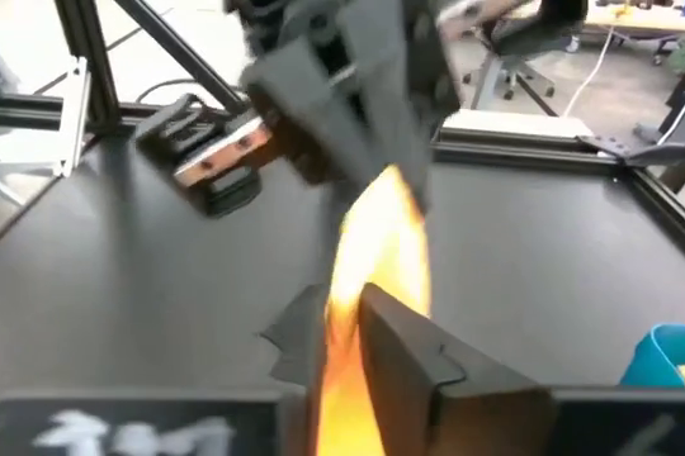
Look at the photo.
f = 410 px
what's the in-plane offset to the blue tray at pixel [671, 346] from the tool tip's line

right by 0.237m and down by 0.112m

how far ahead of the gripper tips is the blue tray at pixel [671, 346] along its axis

0.132m

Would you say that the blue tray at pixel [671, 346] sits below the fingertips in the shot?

yes

